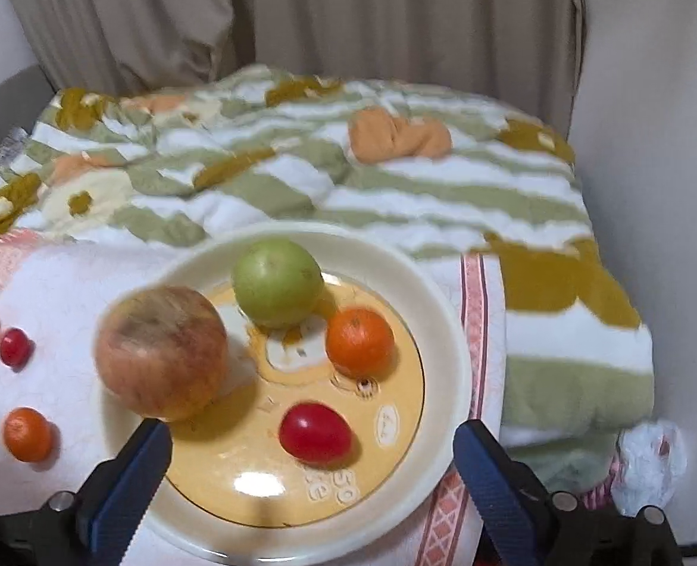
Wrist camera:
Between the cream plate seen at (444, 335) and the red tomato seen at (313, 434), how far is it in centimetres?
About 8.4 cm, straight-line.
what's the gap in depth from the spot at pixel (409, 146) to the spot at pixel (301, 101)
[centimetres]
by 23.5 cm
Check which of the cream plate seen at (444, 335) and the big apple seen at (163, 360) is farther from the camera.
It would be the cream plate.
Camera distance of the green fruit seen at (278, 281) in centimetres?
Roughly 19.0 cm.
